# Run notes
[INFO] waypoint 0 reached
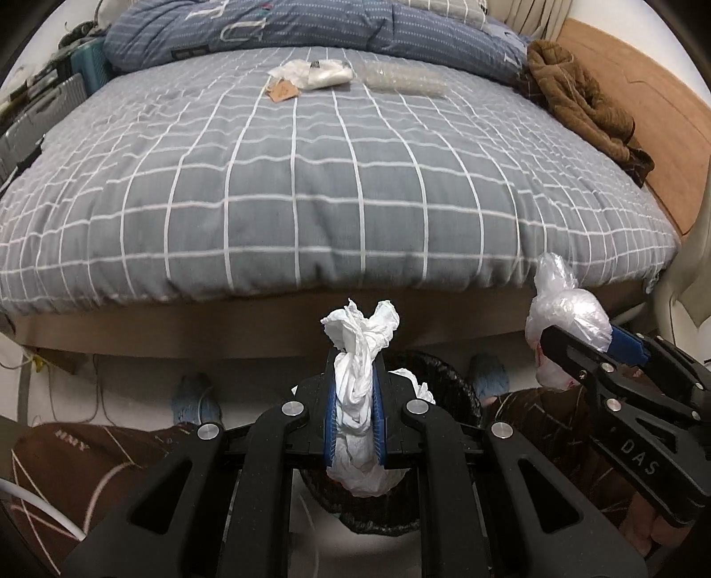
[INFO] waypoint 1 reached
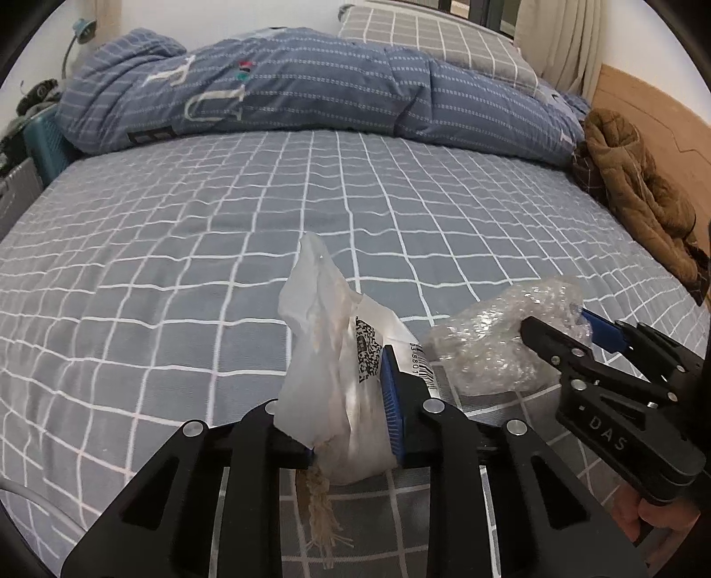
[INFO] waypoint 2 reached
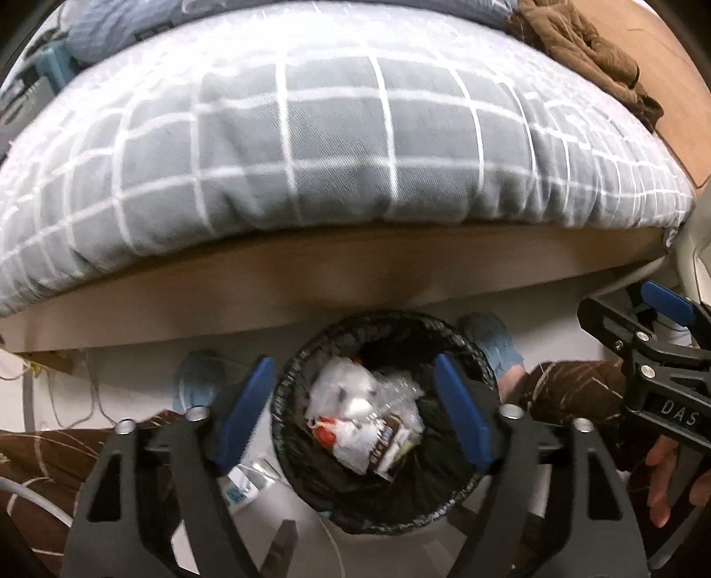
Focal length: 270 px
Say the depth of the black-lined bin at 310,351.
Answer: about 314mm
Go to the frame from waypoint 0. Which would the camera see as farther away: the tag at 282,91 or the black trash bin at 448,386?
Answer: the black trash bin
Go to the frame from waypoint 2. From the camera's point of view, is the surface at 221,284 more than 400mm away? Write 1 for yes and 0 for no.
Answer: 0
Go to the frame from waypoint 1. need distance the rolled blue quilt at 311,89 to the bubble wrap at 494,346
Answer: about 548mm
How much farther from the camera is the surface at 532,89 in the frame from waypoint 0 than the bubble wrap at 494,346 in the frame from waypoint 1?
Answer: 506mm
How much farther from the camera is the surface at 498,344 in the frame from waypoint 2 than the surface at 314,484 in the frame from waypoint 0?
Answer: 242mm
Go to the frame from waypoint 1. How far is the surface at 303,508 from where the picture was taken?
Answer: about 105mm
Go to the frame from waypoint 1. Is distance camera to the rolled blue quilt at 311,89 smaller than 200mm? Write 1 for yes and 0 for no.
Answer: 0
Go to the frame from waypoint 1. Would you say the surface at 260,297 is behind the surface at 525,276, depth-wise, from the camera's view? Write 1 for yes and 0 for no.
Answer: 0
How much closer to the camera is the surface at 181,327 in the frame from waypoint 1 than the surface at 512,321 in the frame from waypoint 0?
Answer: 235mm
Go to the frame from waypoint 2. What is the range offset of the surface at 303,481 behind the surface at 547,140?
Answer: about 124mm
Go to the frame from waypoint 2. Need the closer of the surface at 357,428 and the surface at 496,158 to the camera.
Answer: the surface at 496,158
